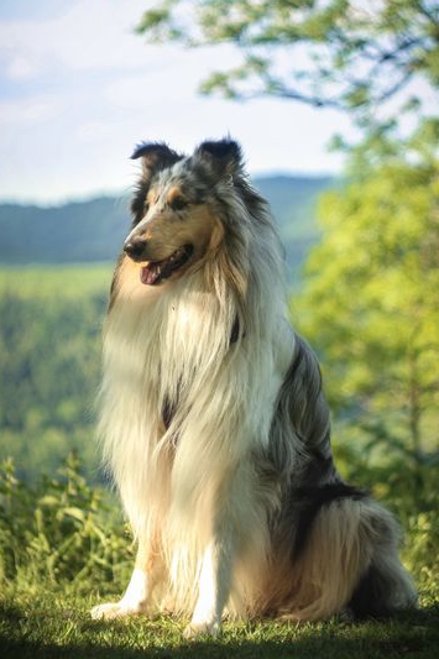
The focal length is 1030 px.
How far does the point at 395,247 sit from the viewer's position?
72.8 ft

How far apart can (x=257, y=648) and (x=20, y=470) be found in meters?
3.63

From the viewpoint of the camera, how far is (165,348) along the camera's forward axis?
466 centimetres

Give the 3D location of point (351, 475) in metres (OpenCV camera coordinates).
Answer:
(1.06, 1.17, 8.33)

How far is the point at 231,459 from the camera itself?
4574mm

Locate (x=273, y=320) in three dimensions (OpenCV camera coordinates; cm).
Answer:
(25, -4, 468)

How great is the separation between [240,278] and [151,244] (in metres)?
0.42

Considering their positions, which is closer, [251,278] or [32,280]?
[251,278]

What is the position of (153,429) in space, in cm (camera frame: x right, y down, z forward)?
(-30, 46, 477)

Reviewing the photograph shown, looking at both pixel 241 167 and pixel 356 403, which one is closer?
pixel 241 167

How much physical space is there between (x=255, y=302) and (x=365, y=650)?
155 centimetres

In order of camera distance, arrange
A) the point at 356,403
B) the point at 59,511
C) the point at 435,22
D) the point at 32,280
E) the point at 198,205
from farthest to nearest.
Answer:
the point at 32,280 > the point at 356,403 > the point at 435,22 > the point at 59,511 > the point at 198,205

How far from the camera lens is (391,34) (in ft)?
32.7

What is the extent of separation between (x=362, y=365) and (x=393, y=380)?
0.95 m

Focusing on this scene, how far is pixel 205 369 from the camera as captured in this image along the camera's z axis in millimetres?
4579

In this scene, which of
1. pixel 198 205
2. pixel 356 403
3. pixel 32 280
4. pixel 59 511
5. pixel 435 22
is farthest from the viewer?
pixel 32 280

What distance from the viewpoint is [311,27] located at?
9812 mm

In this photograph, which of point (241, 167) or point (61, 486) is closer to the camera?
point (241, 167)

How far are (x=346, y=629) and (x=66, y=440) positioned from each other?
1536 inches

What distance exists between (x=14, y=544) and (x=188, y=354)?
2563 mm

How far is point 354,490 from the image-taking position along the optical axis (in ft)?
16.7

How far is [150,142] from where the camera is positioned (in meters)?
4.83

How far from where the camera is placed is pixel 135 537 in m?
5.04
